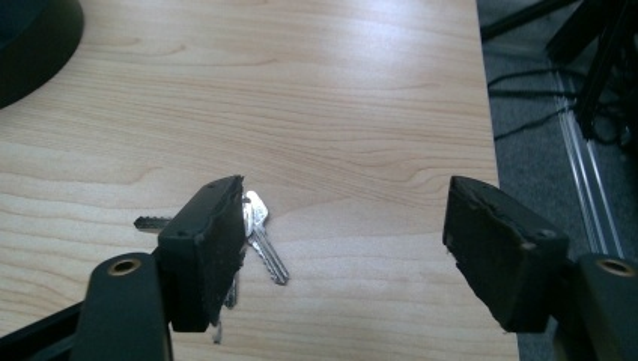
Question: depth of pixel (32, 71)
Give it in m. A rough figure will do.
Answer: Along the camera's viewing axis, pixel (32, 71) is 0.20m out.

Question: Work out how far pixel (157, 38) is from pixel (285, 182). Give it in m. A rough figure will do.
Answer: Measured in 3D, the distance from pixel (157, 38) to pixel (285, 182) is 0.15m.

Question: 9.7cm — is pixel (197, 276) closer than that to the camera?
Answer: yes

